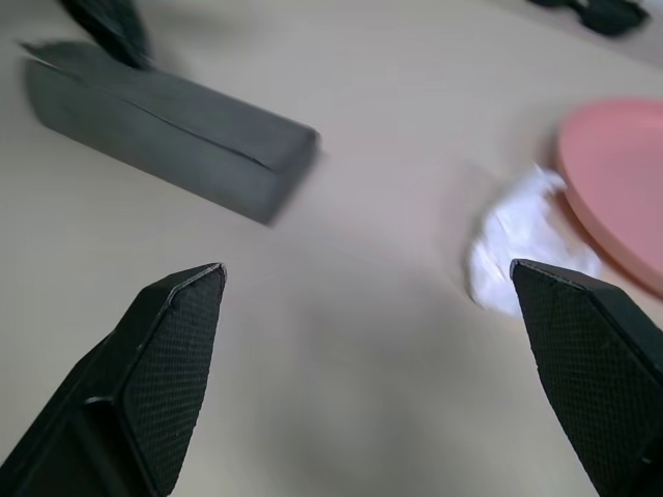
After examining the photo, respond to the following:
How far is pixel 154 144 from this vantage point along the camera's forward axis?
0.726ft

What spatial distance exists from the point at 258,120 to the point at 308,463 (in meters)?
0.168

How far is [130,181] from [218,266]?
0.161 m

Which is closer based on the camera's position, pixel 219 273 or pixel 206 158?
pixel 219 273

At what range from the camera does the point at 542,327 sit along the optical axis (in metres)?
0.086

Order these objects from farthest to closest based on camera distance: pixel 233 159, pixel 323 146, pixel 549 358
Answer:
1. pixel 323 146
2. pixel 233 159
3. pixel 549 358

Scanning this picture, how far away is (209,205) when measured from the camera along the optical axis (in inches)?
8.92

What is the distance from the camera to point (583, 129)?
0.300 meters

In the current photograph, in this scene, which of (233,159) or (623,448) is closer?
(623,448)

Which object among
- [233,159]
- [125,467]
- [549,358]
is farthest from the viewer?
[233,159]

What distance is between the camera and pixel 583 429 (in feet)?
0.234

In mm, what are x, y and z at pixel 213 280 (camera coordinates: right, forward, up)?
(-26, 94, -7)

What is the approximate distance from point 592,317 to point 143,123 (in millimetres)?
222

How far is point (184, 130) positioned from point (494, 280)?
17.8cm

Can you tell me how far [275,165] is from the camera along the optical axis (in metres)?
0.206

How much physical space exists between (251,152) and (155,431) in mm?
163

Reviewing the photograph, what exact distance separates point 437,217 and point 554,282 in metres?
0.166

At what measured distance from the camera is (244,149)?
0.681 ft

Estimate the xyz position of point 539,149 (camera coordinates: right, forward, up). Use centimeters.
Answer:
(15.6, 29.9, 7.4)

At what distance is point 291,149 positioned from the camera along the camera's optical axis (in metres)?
0.213

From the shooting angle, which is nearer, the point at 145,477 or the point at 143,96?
the point at 145,477

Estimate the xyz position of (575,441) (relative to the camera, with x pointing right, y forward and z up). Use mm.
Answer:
(45, 74, -35)

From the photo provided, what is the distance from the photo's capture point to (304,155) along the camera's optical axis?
0.230m
